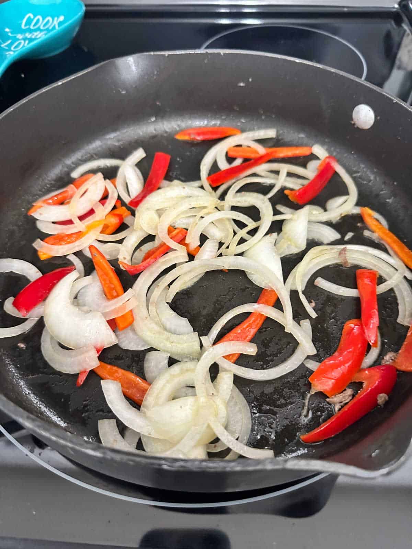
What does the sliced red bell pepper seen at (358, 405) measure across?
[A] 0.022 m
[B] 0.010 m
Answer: [A]
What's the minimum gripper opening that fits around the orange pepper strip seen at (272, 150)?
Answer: 0.008 m
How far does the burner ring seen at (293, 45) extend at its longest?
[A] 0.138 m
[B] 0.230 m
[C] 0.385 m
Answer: [A]
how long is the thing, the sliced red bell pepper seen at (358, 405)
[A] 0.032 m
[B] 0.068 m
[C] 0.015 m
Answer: [B]
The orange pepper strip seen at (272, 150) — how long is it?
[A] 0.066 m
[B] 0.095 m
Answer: [A]
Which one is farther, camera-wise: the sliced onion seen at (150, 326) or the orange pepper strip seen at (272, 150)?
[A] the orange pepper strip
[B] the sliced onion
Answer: [A]
